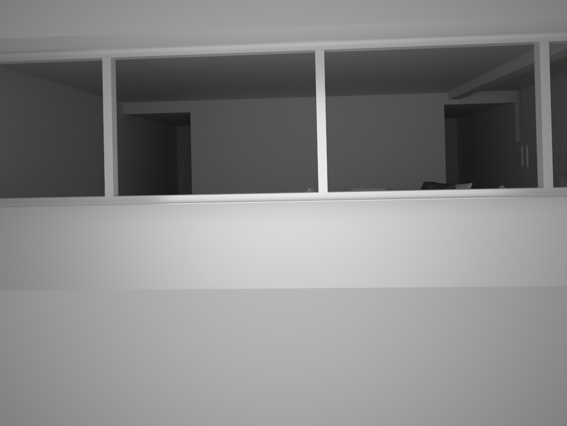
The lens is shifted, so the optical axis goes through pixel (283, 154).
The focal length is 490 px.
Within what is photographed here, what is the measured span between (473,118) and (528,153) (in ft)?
10.5

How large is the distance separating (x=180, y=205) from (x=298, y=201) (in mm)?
1198

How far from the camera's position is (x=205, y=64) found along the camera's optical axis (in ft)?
21.0

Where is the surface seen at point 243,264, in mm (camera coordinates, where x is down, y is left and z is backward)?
(1062, 386, -4694)

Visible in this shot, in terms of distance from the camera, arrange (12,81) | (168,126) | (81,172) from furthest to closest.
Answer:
(168,126) > (81,172) > (12,81)

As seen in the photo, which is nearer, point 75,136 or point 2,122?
point 2,122

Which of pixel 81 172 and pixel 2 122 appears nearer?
pixel 2 122

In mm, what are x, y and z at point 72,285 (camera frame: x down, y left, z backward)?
(1284, 2075, -4789)

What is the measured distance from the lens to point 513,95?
386 inches

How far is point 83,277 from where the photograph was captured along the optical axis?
478cm

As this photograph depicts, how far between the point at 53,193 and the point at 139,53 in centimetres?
394

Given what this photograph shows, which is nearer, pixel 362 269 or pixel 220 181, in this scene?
pixel 362 269

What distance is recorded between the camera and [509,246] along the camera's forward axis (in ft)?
14.9

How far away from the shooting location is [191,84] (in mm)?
7981

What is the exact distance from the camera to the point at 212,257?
4711 mm

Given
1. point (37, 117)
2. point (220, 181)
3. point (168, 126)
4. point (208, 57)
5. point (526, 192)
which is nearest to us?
point (526, 192)

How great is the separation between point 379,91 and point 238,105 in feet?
9.39

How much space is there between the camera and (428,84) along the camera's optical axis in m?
8.68

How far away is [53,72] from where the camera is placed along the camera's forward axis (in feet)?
22.0

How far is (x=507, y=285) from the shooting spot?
4545mm

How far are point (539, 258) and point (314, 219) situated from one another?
212cm

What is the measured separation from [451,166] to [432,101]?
14.7 ft

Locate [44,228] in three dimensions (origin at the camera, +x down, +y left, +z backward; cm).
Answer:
(73, 236, -481)
